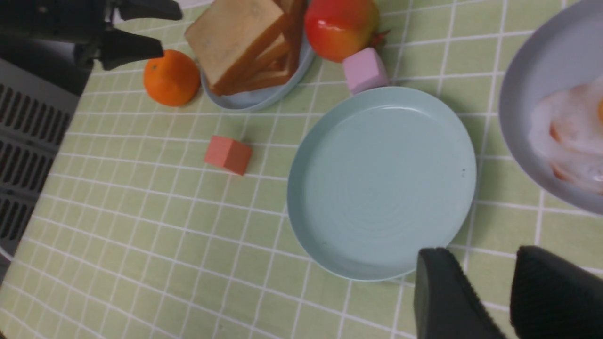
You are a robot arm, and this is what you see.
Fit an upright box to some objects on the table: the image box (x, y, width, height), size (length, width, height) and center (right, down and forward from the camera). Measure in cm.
pink cube: [343, 48, 47, 47]; [3.7, 3.5, 3.7]; [6.9, -9.4, 43.6] cm
orange cube: [204, 135, 49, 41]; [3.6, 3.5, 3.6]; [-8.6, -1.5, 51.2] cm

